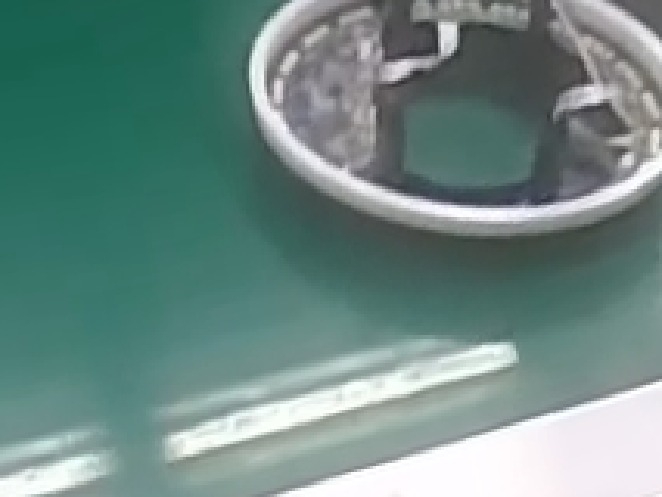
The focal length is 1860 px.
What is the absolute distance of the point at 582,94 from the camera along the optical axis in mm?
579

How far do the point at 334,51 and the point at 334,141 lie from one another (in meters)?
0.050

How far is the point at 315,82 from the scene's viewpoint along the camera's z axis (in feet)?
1.912

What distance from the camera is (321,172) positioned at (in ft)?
1.784

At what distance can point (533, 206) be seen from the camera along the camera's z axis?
0.538 metres

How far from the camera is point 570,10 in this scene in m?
0.607

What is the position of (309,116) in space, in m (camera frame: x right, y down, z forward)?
(-0.007, -0.040, 0.568)

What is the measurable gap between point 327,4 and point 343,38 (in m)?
0.013

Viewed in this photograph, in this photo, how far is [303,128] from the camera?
0.562 metres

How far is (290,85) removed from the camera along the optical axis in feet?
1.899

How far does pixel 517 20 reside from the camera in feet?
2.003

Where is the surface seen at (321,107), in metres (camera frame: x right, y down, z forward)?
(-0.003, -0.043, 0.572)

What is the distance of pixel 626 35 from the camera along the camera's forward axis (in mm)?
596

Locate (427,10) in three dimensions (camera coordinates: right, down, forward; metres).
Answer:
(0.032, -0.079, 0.616)
